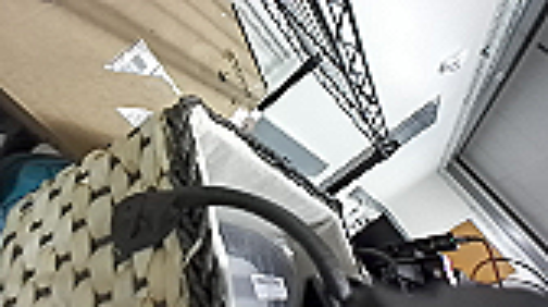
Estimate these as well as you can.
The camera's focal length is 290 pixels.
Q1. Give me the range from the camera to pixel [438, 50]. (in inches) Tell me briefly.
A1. From where the picture was taken, pixel [438, 50] is about 47.5 in away.

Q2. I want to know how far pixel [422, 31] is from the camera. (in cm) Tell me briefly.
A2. The distance from the camera to pixel [422, 31] is 104.3 cm.

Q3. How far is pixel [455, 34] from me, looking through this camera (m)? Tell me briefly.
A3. The estimated depth of pixel [455, 34] from the camera is 1.170 m.

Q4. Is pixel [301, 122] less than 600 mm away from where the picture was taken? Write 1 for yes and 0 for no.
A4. 0

